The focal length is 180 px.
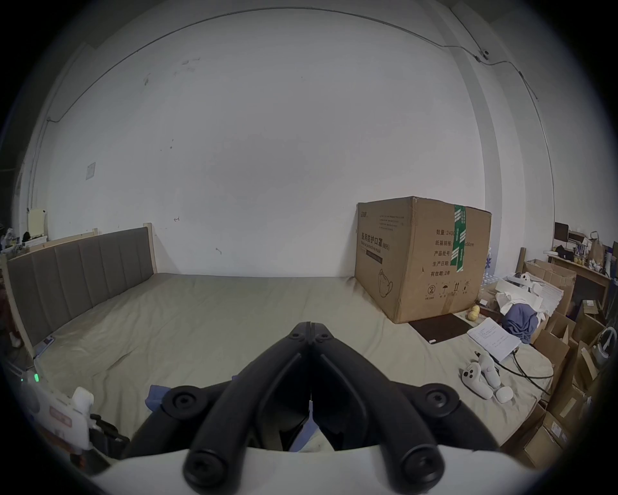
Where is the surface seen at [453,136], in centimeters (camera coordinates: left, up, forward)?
(-128.8, 98.6, 108.5)

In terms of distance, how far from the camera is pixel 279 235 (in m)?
1.16

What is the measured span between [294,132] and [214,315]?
3.712 feet

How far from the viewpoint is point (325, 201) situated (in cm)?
114.1

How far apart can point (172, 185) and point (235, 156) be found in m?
0.52

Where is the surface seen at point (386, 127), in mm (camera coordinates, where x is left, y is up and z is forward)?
(-560, 866, 1058)

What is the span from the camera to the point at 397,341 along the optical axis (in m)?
0.53

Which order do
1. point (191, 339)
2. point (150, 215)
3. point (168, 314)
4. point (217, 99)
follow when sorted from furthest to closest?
point (150, 215)
point (217, 99)
point (168, 314)
point (191, 339)

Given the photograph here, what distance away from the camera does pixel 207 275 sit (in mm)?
1120

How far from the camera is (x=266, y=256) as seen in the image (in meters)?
1.18

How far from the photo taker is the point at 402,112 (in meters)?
1.03

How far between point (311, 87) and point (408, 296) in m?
1.41

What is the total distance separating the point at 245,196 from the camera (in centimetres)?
109.4

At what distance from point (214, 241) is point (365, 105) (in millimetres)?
1433

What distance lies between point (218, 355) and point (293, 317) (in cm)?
33.3

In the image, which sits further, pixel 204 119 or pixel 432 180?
pixel 432 180

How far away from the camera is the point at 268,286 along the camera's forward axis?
3.286ft

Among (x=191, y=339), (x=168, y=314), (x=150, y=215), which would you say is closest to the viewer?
(x=191, y=339)

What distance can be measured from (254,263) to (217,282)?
280 millimetres

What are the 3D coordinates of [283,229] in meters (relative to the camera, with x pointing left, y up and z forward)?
(0.158, 0.119, 1.153)

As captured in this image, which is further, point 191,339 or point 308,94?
point 308,94

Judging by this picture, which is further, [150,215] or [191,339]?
[150,215]

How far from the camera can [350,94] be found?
0.99m
